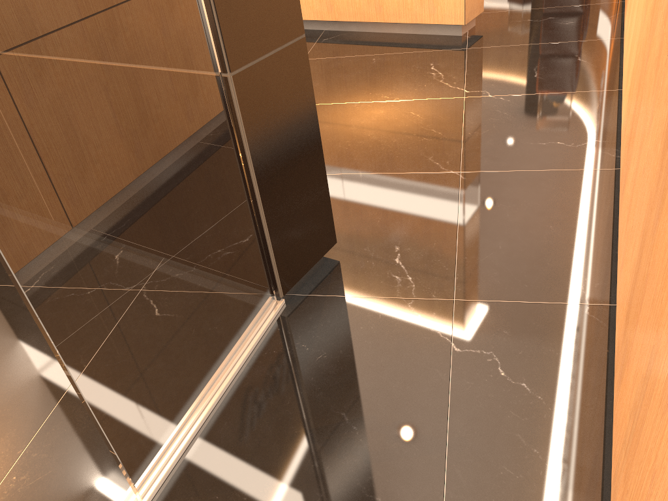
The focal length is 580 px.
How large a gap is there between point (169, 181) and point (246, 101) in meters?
0.41

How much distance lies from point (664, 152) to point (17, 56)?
1.35 m

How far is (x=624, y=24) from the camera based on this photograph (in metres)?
4.17

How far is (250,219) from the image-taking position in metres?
2.01

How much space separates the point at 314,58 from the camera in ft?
15.9

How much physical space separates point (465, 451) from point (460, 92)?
108 inches

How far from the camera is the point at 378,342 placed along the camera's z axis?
206 cm

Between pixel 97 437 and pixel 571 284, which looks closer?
pixel 97 437

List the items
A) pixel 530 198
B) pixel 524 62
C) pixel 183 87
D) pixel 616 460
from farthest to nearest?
pixel 524 62 → pixel 530 198 → pixel 183 87 → pixel 616 460

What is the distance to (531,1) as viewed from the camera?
5.39 meters

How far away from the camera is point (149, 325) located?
1580mm

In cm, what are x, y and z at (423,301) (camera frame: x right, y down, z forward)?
(34, 19, 220)

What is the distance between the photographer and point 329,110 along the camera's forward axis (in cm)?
387

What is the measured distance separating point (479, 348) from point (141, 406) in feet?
3.60

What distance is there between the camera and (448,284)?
2261 millimetres

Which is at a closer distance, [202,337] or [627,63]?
[202,337]

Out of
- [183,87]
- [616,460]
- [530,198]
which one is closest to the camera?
[616,460]

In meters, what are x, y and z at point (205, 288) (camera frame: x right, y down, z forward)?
(-0.40, 0.12, 1.80)

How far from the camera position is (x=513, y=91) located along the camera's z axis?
12.2 ft

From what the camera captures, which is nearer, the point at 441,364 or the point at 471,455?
the point at 471,455

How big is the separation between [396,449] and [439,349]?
42 centimetres

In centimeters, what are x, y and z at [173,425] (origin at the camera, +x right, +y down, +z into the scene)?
(-48, 52, 174)

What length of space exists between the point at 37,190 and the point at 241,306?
925mm
